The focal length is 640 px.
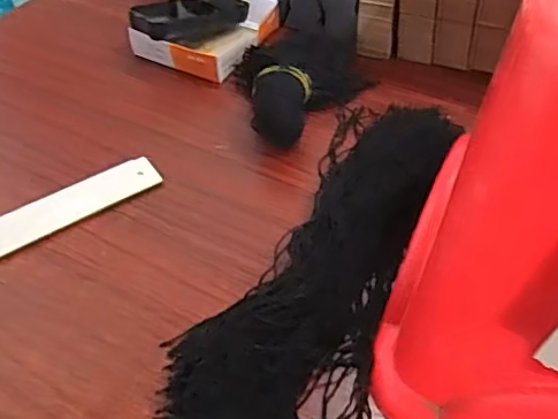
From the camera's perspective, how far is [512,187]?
0.869 ft

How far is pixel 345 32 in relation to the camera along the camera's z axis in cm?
59.2

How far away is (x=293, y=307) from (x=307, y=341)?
2.0cm

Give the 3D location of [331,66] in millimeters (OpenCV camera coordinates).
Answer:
(46, -124, 541)

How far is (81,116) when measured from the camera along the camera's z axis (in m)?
0.54

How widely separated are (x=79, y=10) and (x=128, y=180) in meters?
0.32

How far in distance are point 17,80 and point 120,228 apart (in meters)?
0.19

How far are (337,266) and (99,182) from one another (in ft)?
0.64

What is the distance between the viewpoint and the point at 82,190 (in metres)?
0.49

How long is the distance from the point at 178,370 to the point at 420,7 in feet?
1.18

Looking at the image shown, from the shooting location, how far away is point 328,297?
0.40m

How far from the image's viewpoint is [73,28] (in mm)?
707

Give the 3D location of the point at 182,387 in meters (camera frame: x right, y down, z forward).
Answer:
(-0.052, 0.095, 0.369)

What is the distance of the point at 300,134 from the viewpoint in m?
0.51

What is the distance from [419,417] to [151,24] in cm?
39.2

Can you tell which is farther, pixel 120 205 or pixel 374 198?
pixel 120 205

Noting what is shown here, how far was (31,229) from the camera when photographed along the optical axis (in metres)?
0.47

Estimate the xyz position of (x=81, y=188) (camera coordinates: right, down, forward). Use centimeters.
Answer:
(-14.5, -1.8, 48.7)

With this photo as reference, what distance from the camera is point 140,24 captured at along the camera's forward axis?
1.870 ft
